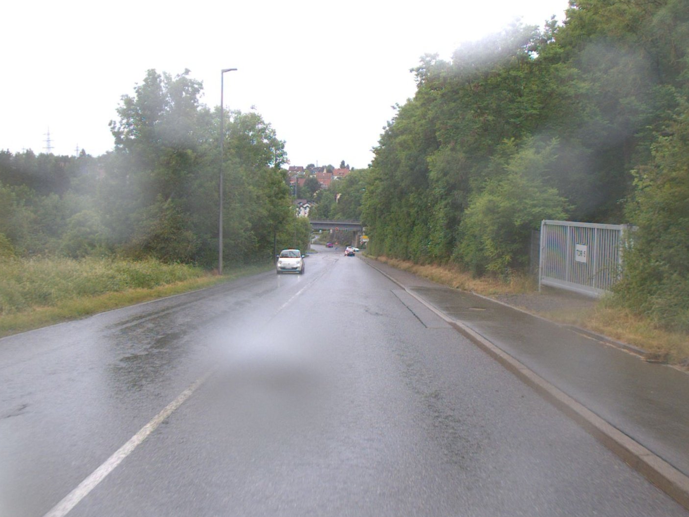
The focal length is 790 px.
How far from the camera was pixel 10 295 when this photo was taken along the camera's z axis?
16060 millimetres

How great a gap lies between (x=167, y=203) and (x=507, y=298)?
19.7 meters

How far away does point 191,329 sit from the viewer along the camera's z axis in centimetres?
1479

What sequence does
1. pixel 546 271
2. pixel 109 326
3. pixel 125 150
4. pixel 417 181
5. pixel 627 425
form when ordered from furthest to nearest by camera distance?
pixel 417 181 > pixel 125 150 > pixel 546 271 > pixel 109 326 > pixel 627 425

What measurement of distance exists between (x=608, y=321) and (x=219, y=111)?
3698 cm

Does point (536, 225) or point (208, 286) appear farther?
point (208, 286)

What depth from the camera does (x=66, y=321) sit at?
16015mm

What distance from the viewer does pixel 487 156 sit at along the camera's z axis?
34281 mm

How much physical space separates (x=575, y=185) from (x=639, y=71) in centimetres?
1529

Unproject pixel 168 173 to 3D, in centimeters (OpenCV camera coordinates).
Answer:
(-863, -396, 3890)

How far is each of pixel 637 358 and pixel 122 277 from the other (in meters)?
16.4

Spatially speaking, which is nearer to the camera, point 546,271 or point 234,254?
point 546,271

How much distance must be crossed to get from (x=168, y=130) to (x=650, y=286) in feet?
92.7

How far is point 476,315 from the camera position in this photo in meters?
17.4

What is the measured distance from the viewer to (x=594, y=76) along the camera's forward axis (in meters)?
35.9

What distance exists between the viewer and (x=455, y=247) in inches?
1389

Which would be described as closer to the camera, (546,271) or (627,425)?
(627,425)

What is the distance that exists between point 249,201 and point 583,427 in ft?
151

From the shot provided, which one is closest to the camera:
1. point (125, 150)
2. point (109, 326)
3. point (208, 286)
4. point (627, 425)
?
point (627, 425)

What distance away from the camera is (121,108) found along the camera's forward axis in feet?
129

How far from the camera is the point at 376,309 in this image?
19877 millimetres

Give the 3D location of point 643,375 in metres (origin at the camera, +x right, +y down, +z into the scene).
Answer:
(3.56, 1.33, 9.35)

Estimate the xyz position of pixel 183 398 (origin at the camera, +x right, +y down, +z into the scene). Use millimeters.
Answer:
(-1616, 1341, 7984)
